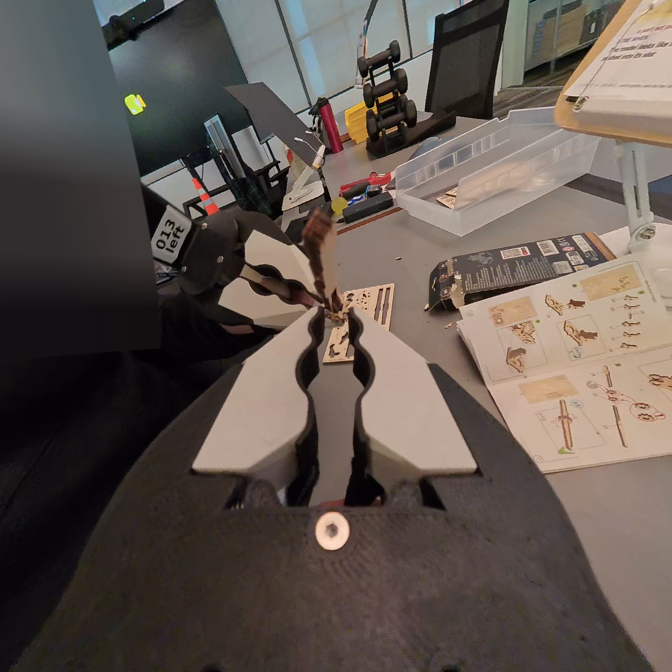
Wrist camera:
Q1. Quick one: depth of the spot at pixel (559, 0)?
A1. 135.6 inches.

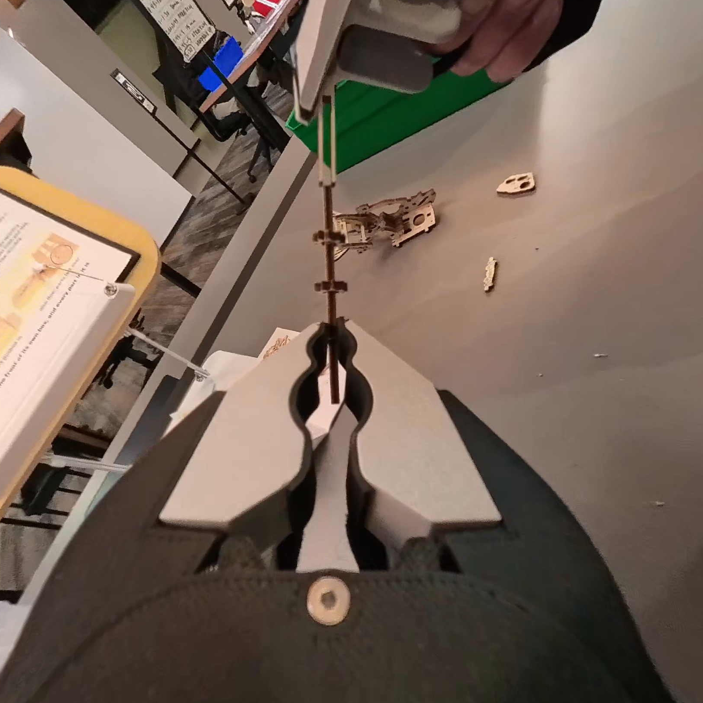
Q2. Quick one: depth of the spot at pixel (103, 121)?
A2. 151.3 inches.

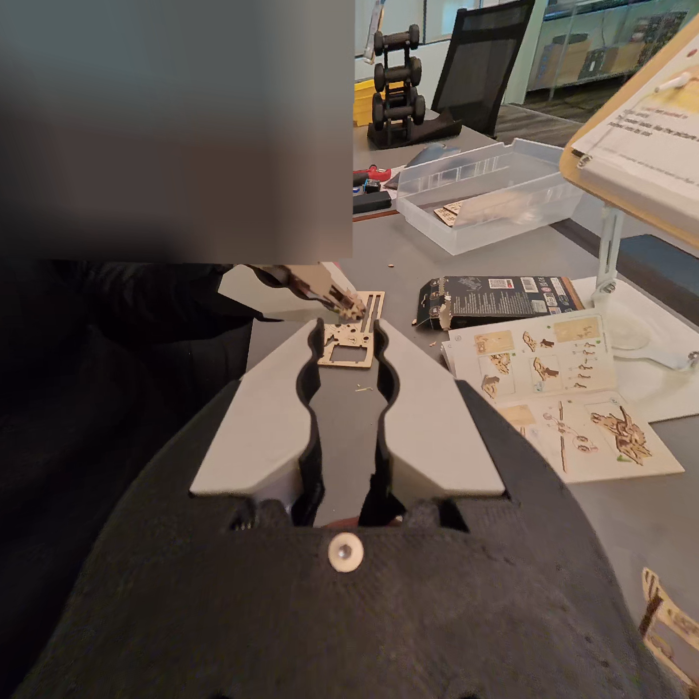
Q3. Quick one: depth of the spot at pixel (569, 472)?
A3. 10.5 inches.

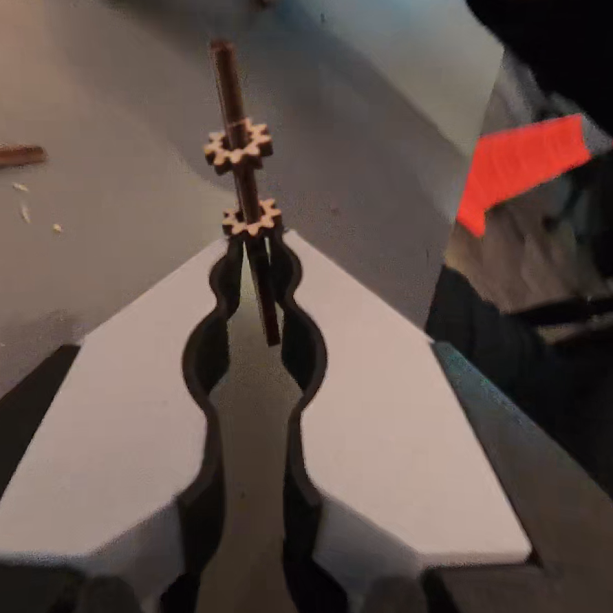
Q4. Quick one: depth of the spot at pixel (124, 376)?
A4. 3.4 inches.

